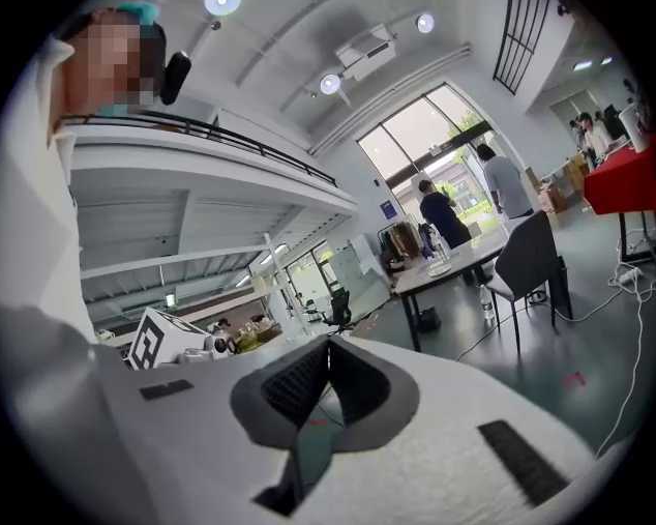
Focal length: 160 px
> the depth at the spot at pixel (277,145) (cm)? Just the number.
318.2
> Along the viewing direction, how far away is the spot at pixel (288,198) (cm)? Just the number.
233.9
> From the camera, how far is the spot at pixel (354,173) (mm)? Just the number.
4141
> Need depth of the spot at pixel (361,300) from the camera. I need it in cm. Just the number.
390.7
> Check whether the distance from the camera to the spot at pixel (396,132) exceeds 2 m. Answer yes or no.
yes
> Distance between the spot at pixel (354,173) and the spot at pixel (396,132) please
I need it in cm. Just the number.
183.8
